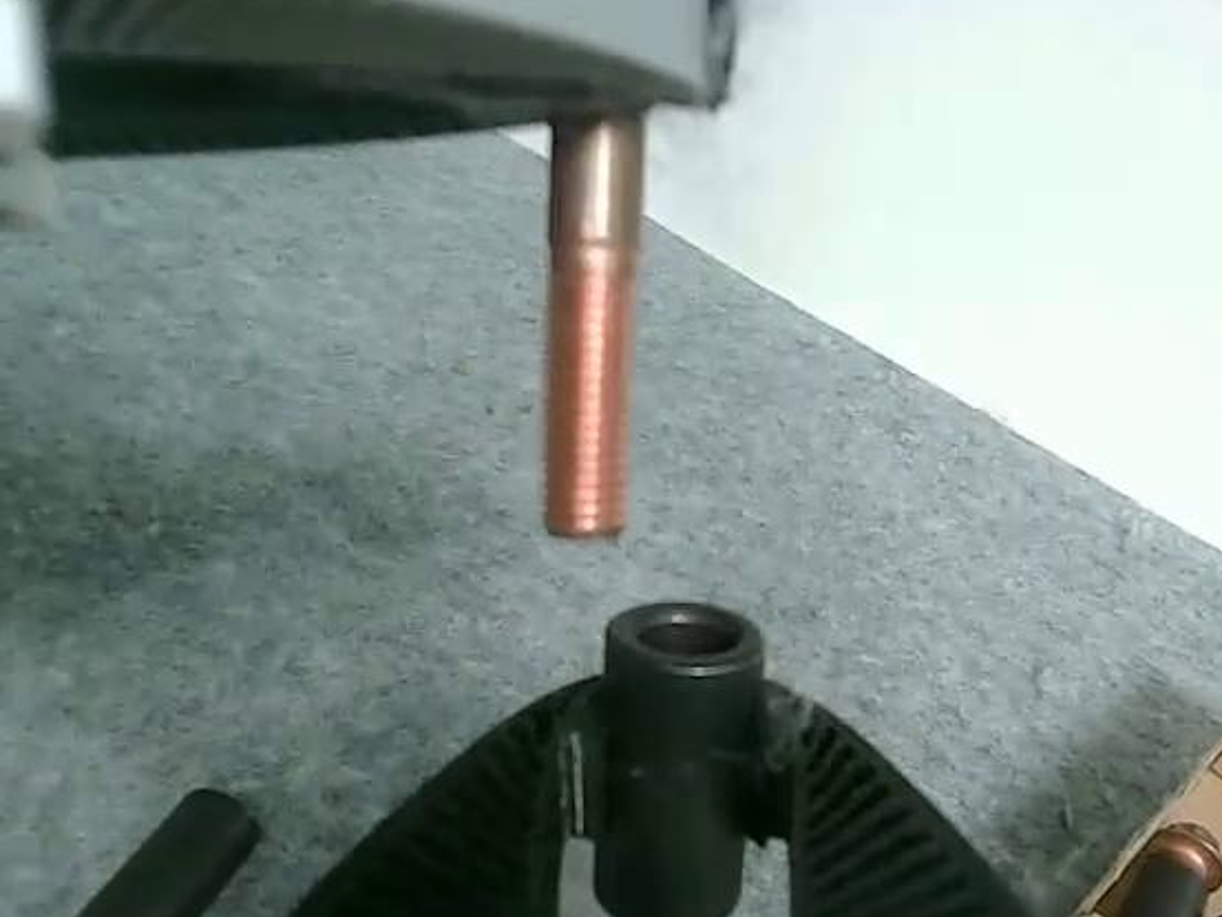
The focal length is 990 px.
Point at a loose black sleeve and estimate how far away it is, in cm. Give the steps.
Location: (162, 878)
Edges: (133, 855), (202, 916)
Size in the image = sqrt((202 - 133)^2 + (916 - 855)^2) = 92 px
Actual size ≈ 1.8 cm
Distance from the camera = focal length * actual size / size in the image = 990 * 1.8 / 92 = 19.4 cm
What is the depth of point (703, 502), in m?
0.36
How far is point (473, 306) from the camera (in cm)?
43.2
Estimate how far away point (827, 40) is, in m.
0.48
